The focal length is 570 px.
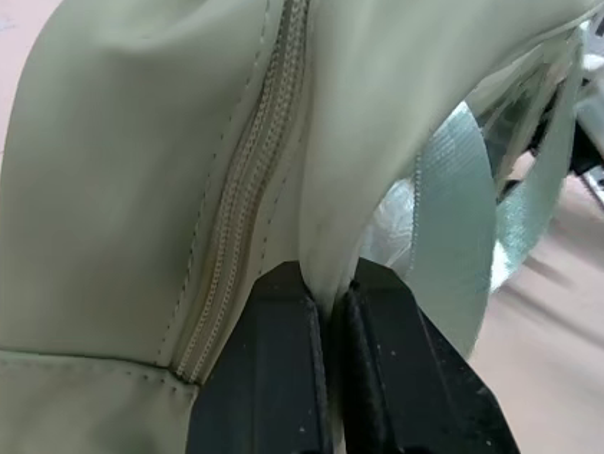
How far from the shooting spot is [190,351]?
0.380ft

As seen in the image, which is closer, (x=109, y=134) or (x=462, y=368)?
(x=462, y=368)

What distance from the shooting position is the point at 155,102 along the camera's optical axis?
10.2 centimetres

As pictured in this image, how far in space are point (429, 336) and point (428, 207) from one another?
5.0 cm

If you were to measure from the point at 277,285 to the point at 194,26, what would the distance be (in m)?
0.048

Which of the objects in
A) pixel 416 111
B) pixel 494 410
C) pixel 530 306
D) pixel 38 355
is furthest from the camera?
pixel 530 306

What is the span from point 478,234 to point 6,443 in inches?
4.82

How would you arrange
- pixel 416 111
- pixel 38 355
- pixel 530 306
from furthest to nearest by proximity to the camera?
1. pixel 530 306
2. pixel 38 355
3. pixel 416 111

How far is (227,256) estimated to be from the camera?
110 millimetres

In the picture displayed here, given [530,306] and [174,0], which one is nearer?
[174,0]

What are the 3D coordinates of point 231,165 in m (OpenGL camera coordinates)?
(-0.013, 0.011, -0.106)

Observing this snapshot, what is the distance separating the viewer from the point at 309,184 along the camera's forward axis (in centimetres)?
8.9

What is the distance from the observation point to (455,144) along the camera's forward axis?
11.5cm

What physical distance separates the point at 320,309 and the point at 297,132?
32mm

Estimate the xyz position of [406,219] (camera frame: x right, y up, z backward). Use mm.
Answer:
(21, 2, -114)

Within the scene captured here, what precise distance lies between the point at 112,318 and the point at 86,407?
2.4 centimetres

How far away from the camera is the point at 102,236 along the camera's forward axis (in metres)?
0.108

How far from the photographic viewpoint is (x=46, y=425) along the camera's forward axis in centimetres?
12.6

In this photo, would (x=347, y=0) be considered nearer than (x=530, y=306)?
Yes

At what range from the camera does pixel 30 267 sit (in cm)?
11.0

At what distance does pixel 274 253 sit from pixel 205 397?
43mm

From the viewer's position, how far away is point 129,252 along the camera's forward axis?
0.110 m

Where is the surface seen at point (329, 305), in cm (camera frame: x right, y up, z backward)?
(0.4, -1.2, -8.4)
